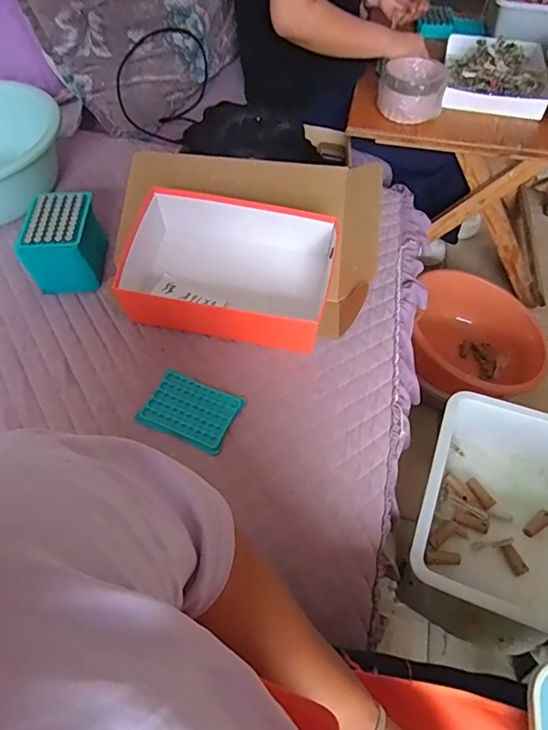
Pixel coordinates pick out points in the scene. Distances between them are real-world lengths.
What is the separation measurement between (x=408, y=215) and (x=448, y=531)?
1.985 feet

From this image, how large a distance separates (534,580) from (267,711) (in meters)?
0.60

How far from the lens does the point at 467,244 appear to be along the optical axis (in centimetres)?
150.1

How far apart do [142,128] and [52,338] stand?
1.872 ft

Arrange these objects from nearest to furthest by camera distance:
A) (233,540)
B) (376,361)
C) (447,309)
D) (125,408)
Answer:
(233,540) → (125,408) → (376,361) → (447,309)

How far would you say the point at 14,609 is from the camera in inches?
5.23

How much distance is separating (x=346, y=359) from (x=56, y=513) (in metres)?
0.59

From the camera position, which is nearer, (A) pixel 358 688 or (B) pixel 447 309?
(A) pixel 358 688

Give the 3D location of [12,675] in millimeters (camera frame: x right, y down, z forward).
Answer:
(-70, 84, 126)

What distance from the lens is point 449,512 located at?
0.73 meters

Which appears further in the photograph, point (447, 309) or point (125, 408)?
point (447, 309)

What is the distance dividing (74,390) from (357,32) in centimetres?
85.3

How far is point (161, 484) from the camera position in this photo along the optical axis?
0.29 meters

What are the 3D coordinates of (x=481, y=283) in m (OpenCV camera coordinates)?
(0.493, -0.194, 1.114)

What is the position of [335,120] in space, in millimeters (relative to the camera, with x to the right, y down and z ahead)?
(139, -554, 1063)

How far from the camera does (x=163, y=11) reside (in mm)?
979

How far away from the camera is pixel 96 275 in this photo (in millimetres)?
770

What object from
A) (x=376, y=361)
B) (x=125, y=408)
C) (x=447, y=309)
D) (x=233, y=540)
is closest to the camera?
(x=233, y=540)

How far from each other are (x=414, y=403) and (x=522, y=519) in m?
0.23

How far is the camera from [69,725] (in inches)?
5.26

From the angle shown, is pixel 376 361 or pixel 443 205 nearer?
pixel 376 361

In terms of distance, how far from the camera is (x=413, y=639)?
2.969 ft

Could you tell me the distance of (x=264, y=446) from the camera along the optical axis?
63.9cm
